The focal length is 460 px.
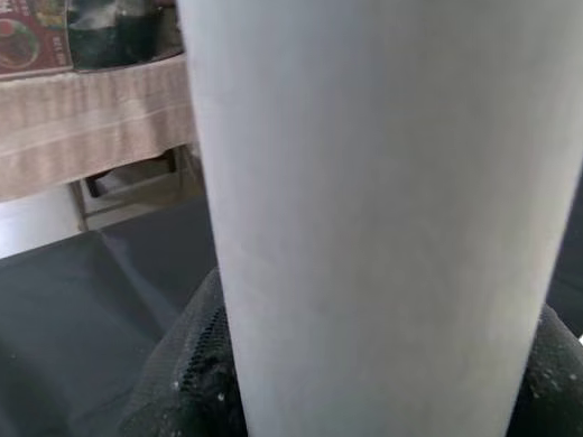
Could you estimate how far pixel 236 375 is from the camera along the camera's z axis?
6.2cm

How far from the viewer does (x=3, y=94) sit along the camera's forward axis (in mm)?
676

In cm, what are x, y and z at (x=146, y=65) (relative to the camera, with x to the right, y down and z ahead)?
(-25.9, -27.4, 82.1)

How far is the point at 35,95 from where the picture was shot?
2.309ft

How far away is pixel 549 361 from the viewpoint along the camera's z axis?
0.06 meters

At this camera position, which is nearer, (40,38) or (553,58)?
(553,58)

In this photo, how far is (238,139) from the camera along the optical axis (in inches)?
1.96

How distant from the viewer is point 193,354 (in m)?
0.06

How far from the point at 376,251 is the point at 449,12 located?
2.4 cm

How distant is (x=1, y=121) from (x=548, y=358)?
2.605 ft

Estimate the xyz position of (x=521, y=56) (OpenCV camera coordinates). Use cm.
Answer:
(2.2, -1.5, 4.1)

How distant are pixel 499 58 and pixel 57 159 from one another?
826 millimetres

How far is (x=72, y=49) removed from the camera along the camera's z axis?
28.66 inches

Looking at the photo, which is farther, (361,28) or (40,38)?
(40,38)

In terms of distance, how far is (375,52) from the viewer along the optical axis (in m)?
0.04

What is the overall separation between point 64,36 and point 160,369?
0.79 meters

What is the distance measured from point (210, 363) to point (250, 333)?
0.01 metres

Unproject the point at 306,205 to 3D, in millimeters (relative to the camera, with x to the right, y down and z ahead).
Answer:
(2, -1, 49)

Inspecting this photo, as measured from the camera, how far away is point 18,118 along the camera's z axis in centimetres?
69.9

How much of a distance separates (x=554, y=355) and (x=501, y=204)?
1.14 inches
